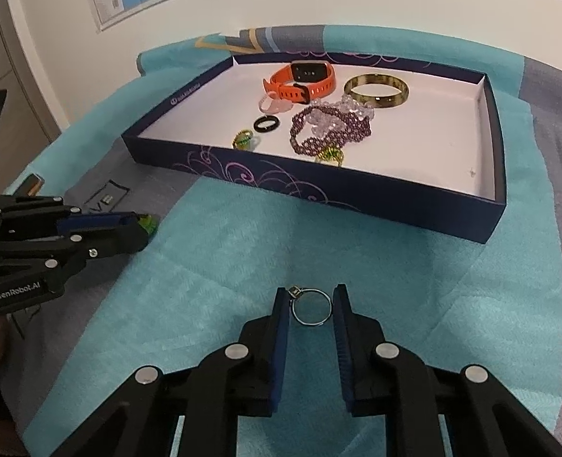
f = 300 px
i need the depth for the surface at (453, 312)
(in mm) 114 mm
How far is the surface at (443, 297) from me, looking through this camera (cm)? 12 cm
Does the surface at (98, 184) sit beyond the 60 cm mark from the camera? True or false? false
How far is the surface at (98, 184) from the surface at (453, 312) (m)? 0.31 m
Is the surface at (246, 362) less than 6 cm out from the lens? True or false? false
